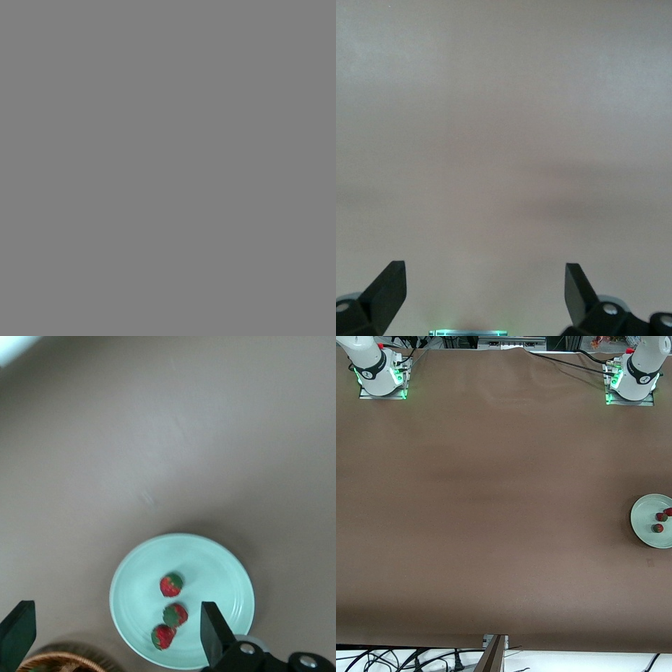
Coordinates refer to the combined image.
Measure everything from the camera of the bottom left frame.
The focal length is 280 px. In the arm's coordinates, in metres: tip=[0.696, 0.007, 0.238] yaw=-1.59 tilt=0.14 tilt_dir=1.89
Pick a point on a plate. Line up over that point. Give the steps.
Plate: at (141, 586)
Spot straight below the gripper: (152, 521)
Error right in the image ≈ -0.016 m
Error up in the image ≈ -0.095 m
Image right, in the arm's axes = (cos(yaw), sin(yaw)) = (cos(-1.59), sin(-1.59)) = (-0.019, -1.000)
Image up, in the arm's axes = (-sin(yaw), cos(yaw)) = (1.000, -0.019)
Move = error right × image right + error up × image up = -0.016 × (-0.019, -1.000) + (-0.095) × (1.000, -0.019) = (-0.095, 0.018) m
Target = tip + move = (0.696, 0.007) + (-0.095, 0.018) = (0.601, 0.025) m
Length of the move = √((-0.095)² + 0.018²) = 0.097 m
Lined up already (within 0.02 m)? 0.097 ≥ 0.02, so no
